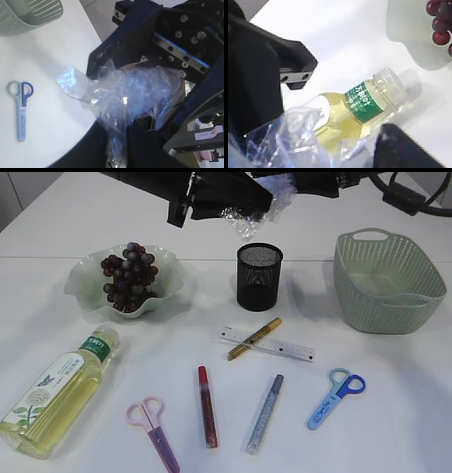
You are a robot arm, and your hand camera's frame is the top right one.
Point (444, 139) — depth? 17.6 inches
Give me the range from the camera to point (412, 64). 20.5 inches
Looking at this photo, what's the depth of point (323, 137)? 19.0 inches
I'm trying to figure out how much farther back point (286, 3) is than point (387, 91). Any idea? 11.4 inches
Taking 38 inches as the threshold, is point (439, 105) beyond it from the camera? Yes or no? no
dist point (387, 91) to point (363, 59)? 4.4 inches
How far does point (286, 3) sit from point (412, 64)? 13.0 inches
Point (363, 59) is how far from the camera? 22.5 inches
